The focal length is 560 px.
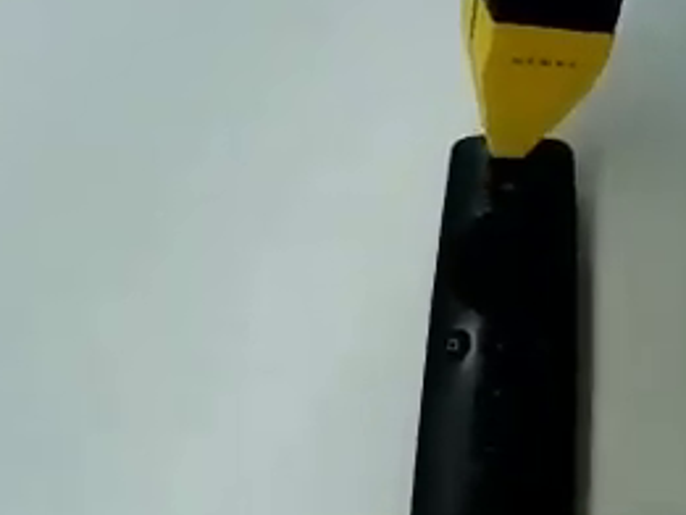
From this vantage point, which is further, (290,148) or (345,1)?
(345,1)

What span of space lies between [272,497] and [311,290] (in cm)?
6.2

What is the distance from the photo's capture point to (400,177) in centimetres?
17.9

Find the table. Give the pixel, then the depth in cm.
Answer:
[98,250], 20.0 cm

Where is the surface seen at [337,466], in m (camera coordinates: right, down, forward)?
(-0.003, 0.055, 0.140)

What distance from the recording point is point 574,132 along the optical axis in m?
0.171

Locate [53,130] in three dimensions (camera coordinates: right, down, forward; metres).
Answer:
(-0.151, -0.062, 0.250)

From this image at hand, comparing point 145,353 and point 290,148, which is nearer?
point 145,353

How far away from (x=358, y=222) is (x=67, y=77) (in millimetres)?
210

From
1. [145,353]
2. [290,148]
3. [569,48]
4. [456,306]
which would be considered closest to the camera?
[569,48]

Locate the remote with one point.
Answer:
(490, 434)

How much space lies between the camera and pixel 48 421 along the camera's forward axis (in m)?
0.172

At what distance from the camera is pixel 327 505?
13.6cm

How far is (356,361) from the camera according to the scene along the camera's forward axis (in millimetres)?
153

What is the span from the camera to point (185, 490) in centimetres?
14.8

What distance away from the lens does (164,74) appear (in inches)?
9.58

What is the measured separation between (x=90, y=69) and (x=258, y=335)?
198 mm

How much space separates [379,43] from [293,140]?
5.7 centimetres

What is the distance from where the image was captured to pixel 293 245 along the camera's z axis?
0.177 metres
